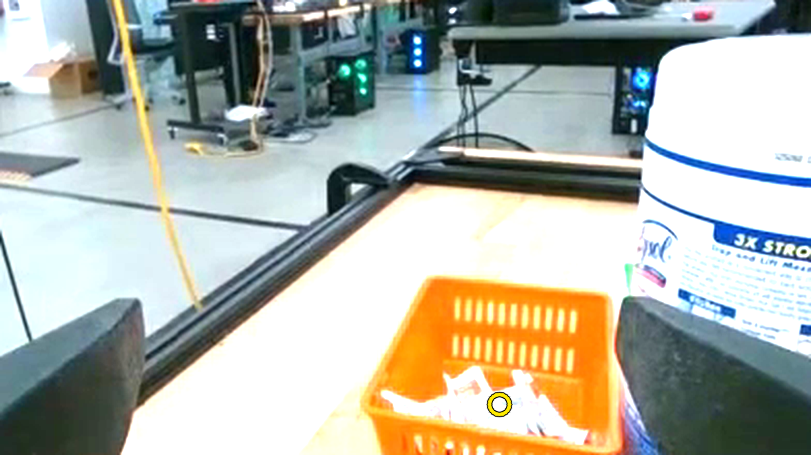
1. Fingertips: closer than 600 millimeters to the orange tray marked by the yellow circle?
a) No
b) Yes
b) Yes
